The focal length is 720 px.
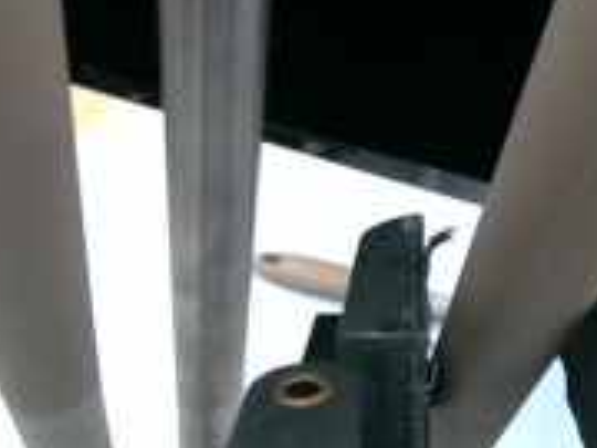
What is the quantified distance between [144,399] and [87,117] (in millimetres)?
272

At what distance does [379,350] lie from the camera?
78 millimetres

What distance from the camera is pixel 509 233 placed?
0.244 ft

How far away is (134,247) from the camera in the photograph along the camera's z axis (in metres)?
0.515

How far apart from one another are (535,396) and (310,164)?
26.0 centimetres

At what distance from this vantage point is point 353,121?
137.1cm

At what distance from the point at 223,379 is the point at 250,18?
4.16 inches

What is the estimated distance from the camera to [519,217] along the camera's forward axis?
72 mm

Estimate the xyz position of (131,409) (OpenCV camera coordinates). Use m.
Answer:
(-0.090, 0.104, 0.426)

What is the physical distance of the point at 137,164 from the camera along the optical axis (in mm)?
577

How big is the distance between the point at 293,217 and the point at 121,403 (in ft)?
0.607

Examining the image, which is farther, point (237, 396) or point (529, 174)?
point (237, 396)

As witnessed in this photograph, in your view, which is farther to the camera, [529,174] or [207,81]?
[207,81]

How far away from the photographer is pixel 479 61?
3.922ft

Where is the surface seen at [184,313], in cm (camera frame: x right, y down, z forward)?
(-2.6, 2.1, 18.0)

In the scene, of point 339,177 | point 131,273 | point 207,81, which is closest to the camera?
point 207,81

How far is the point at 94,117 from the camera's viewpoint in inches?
24.23

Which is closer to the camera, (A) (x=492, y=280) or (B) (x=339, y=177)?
(A) (x=492, y=280)

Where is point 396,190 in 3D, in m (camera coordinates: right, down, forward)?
(0.080, -0.027, 0.578)

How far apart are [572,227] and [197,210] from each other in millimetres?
97

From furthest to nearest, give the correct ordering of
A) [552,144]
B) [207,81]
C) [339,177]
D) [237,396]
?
[339,177]
[237,396]
[207,81]
[552,144]

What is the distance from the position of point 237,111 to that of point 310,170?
17.77 inches

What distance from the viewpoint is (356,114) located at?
135.8 cm
